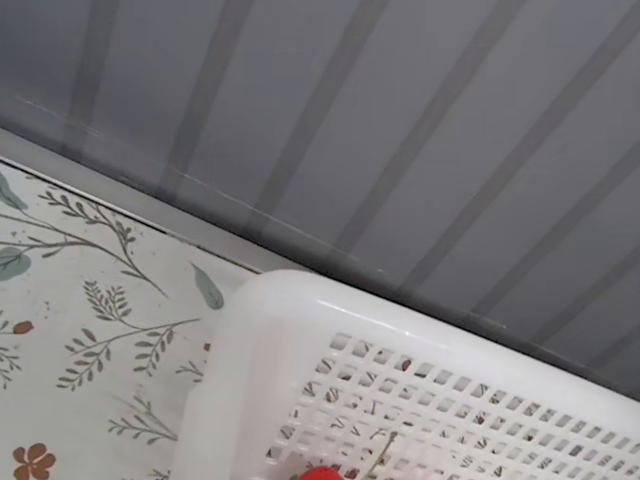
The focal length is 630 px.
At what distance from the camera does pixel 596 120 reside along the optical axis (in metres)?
0.350

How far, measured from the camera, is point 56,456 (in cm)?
27.5

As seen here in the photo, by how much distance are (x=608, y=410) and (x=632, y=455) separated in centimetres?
4.0

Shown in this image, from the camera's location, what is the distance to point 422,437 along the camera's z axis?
0.296m

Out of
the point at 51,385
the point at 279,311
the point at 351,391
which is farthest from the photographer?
the point at 51,385

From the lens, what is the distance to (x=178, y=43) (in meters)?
0.357

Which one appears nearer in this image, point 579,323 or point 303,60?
point 303,60

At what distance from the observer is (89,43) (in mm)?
364

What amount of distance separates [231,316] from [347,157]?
0.573 ft

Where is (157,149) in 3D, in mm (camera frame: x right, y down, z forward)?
(-93, -46, 401)

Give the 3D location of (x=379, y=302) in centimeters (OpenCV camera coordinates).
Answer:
(2.6, 2.6, 26.2)

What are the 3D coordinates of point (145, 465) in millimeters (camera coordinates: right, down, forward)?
(-78, 97, 288)

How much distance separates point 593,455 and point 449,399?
3.73 inches

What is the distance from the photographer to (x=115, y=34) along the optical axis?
1.177 ft

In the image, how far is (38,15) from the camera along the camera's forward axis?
1.174 feet

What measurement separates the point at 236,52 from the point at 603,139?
0.673 ft

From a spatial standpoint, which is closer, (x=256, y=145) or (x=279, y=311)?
(x=279, y=311)

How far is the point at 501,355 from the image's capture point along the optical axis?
0.279 metres

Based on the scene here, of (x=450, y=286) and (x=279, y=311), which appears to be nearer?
(x=279, y=311)

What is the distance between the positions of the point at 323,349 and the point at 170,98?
183mm

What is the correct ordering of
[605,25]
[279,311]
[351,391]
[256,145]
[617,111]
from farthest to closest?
[256,145] > [617,111] > [605,25] > [351,391] > [279,311]

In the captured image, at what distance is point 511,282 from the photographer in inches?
17.07

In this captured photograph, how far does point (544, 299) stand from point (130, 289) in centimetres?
27.4
